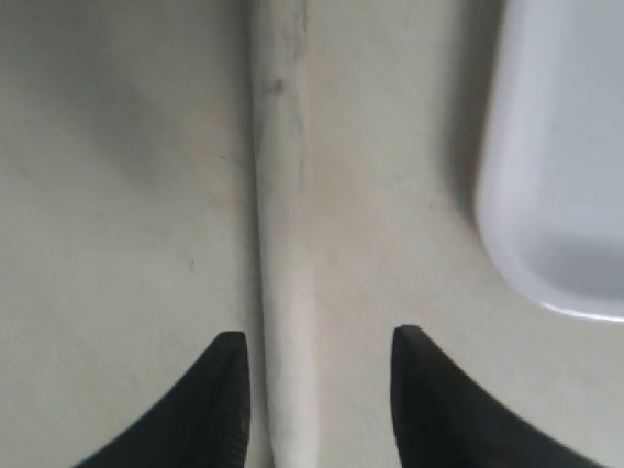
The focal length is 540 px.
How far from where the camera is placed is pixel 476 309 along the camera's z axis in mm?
156

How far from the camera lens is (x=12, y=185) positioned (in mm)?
152

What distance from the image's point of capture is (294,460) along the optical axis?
0.514ft

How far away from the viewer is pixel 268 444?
6.54 inches

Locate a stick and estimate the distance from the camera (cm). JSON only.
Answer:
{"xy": [282, 253], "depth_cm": 15.3}

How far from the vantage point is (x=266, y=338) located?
0.513 feet

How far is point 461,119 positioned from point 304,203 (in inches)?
1.89

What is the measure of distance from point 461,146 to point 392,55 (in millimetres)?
31

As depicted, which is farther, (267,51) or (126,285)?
(126,285)

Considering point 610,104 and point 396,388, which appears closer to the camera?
point 396,388

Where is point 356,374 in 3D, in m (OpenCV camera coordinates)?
(0.013, 0.041, 0.161)

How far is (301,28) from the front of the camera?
0.139 m

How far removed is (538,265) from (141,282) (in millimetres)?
111

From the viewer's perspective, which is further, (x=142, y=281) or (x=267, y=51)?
(x=142, y=281)

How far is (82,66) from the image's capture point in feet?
0.474

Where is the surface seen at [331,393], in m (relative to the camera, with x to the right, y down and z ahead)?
(0.006, 0.047, 0.163)

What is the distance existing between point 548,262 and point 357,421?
7.2 cm

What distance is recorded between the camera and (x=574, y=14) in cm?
13.9
